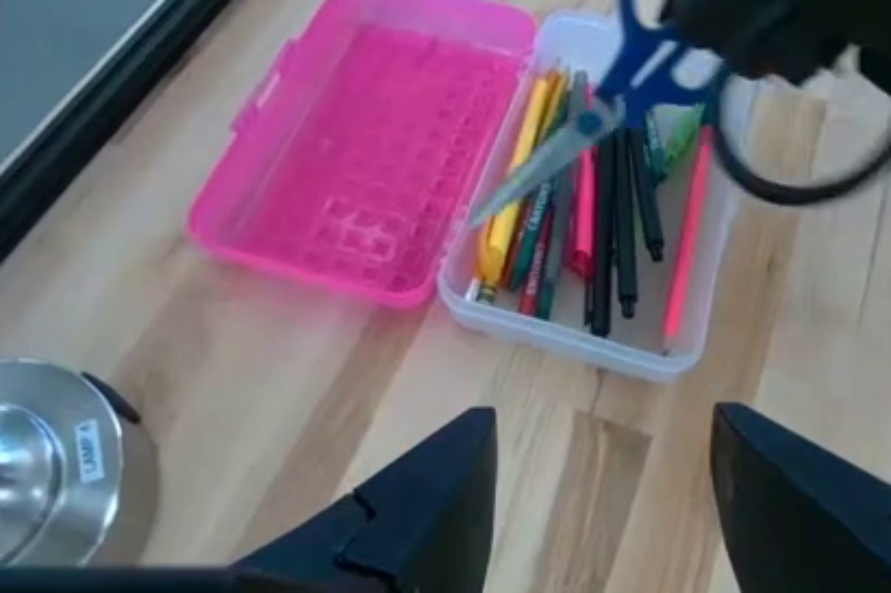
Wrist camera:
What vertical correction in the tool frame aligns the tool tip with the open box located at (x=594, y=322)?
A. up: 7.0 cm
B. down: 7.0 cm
B

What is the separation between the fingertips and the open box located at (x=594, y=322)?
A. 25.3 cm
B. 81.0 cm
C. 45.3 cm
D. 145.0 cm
A

